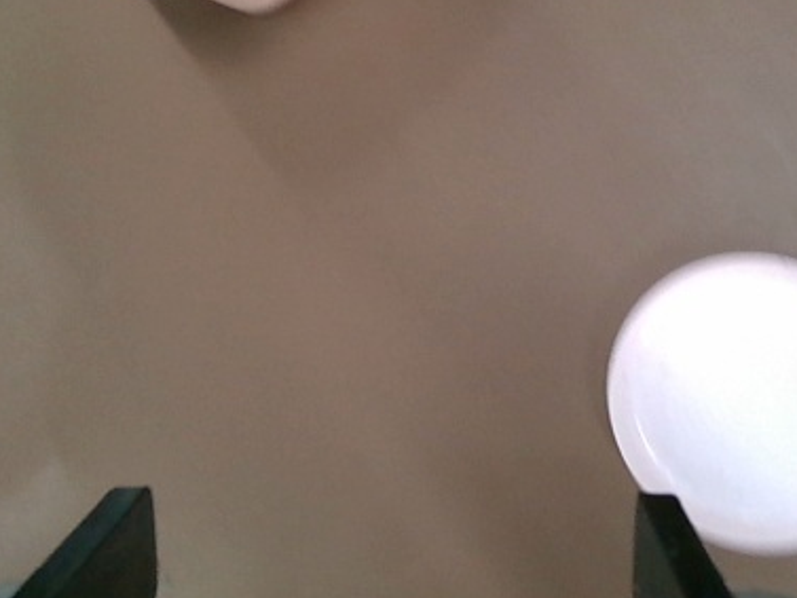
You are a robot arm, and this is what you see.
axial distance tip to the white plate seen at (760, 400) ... 0.363 metres
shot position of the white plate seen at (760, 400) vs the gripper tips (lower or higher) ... higher
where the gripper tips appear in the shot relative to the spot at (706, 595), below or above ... above
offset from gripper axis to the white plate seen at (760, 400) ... right: 0.214 metres and down: 0.106 metres
